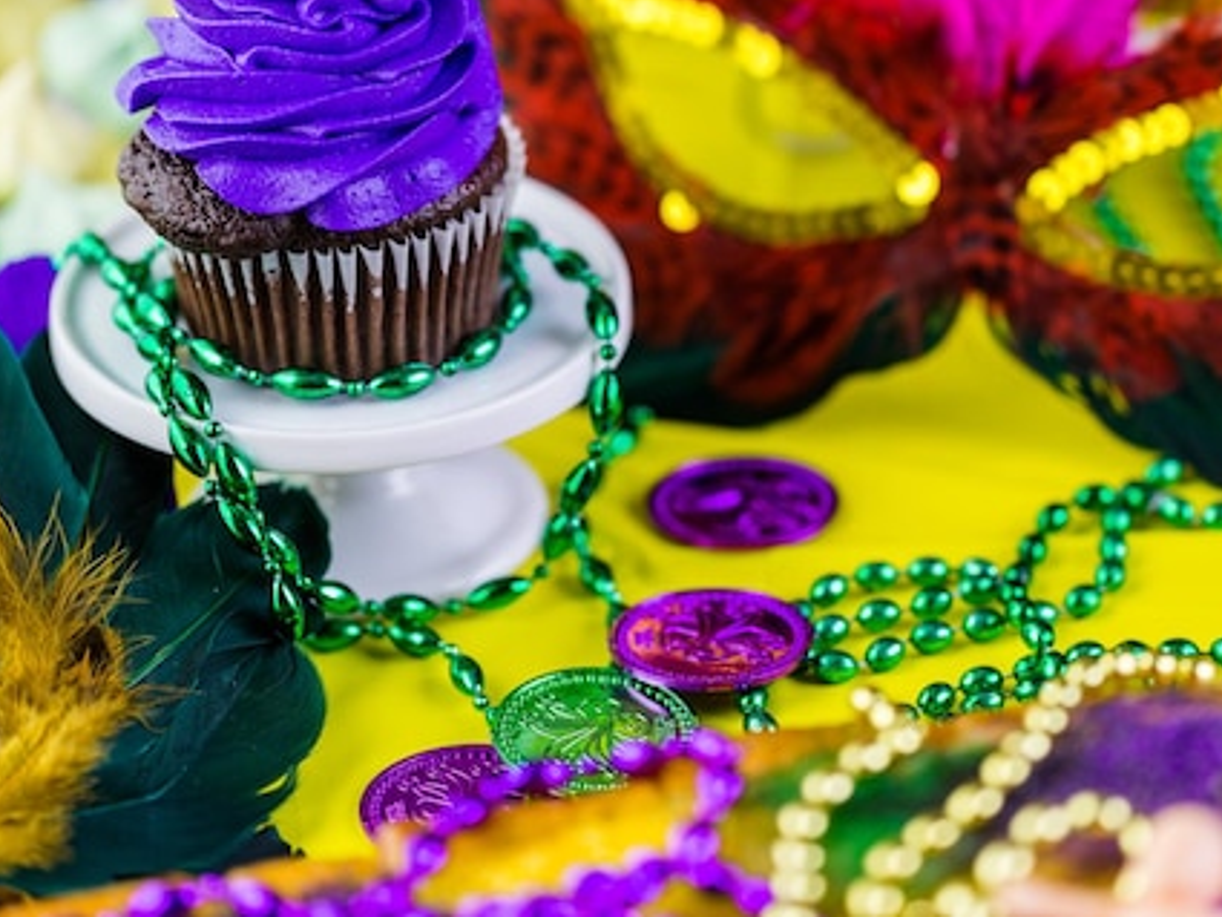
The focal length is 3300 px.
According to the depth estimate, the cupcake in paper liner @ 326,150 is 59.8 cm from the camera.
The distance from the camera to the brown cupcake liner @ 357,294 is 61.6 cm.
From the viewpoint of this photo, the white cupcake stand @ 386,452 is 60.7 cm away.
